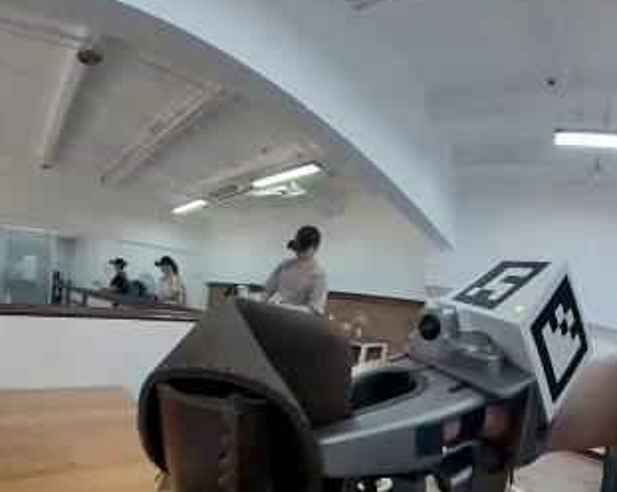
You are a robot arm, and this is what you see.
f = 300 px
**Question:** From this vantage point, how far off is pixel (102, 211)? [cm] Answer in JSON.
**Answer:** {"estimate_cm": 550.5}

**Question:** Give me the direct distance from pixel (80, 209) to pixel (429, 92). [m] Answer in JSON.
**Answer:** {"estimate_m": 6.173}

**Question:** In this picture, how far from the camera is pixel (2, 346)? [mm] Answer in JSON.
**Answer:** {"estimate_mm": 515}

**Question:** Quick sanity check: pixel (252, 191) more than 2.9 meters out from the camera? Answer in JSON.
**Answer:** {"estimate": true}

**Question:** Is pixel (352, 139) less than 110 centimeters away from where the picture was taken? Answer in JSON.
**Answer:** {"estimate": false}

